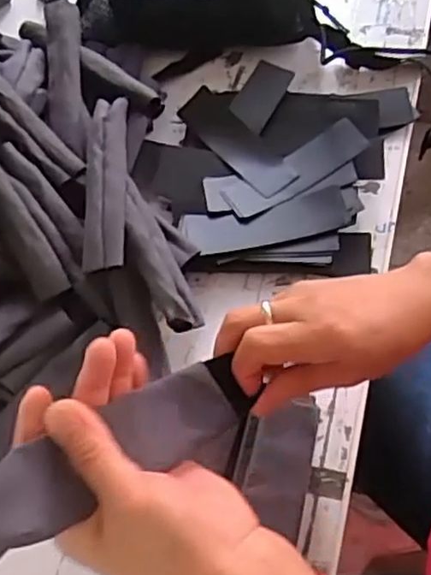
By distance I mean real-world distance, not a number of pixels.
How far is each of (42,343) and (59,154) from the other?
17.5cm

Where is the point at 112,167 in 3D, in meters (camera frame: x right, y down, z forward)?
(-0.094, -0.112, 0.627)

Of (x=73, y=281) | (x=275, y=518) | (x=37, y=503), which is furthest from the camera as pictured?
(x=73, y=281)

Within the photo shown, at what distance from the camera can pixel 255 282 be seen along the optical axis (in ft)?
2.05

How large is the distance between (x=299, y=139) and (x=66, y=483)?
0.45m

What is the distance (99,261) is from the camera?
592 millimetres

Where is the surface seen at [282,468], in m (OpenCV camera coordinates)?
(0.051, 0.135, 0.497)

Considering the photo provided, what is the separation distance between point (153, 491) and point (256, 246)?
1.083ft

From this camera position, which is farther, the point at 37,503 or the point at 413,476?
the point at 413,476

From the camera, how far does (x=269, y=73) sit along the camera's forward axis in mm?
718

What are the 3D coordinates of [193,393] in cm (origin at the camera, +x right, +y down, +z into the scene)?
(-1.1, 5.9, 38.0)

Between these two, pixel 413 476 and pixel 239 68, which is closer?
pixel 413 476

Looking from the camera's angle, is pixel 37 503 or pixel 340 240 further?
pixel 340 240

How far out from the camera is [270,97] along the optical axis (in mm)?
704

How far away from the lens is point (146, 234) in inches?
24.09

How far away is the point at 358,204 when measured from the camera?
62.1 centimetres

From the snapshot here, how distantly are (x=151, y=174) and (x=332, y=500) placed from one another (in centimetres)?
36.4

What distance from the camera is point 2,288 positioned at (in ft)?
2.00

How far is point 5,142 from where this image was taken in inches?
24.42

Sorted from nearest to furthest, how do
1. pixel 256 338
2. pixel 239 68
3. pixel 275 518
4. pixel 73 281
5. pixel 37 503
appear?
pixel 37 503 < pixel 256 338 < pixel 275 518 < pixel 73 281 < pixel 239 68

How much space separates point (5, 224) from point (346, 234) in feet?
1.02

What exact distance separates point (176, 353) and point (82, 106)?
273 mm

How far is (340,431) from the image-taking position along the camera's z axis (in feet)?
1.82
